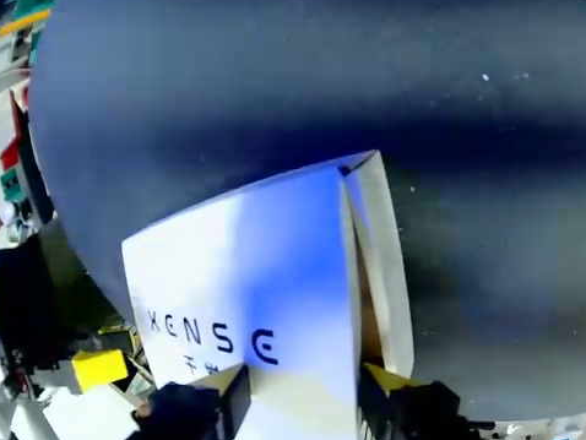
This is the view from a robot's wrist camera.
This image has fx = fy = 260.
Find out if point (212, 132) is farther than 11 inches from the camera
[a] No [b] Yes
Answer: [a]
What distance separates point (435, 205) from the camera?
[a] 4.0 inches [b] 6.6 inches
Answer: [a]
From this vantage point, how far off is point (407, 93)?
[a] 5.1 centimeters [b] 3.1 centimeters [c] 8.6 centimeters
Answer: [c]
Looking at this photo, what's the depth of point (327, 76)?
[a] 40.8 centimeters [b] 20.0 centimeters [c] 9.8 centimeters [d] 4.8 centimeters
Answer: [c]
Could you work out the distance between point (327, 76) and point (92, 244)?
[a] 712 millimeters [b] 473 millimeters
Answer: [b]
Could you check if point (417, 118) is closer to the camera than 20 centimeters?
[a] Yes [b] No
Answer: [a]
